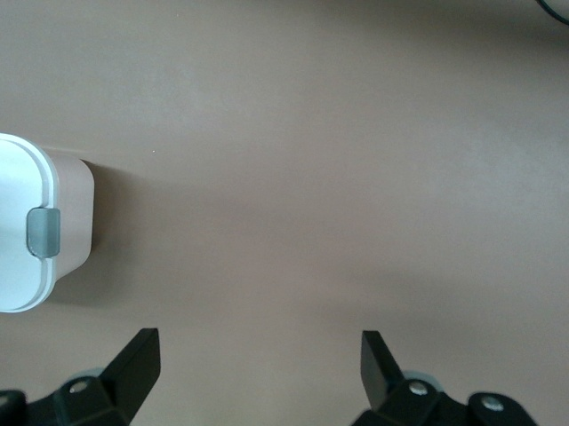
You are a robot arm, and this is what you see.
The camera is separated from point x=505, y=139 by 566 mm.
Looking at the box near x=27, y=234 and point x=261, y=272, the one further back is point x=261, y=272.
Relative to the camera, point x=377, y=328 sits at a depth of 613 mm.
